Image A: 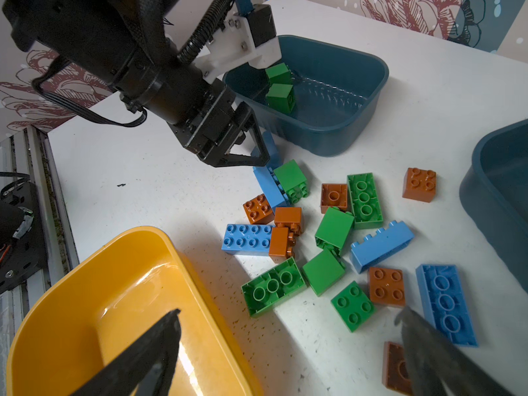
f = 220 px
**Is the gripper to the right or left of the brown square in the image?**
left

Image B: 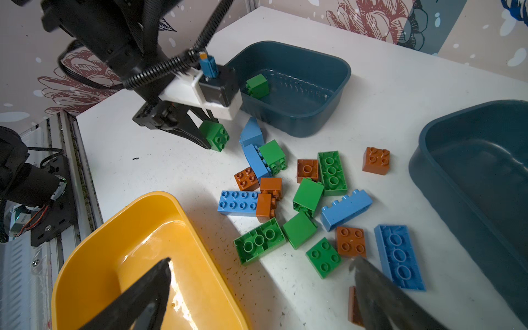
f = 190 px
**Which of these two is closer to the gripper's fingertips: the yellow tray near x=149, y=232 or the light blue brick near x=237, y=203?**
the light blue brick

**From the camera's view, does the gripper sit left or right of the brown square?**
left

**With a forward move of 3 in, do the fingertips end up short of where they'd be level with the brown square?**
yes

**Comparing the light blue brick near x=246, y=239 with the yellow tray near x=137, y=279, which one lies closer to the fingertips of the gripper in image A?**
the light blue brick

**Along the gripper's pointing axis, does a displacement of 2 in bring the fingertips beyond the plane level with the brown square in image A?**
no

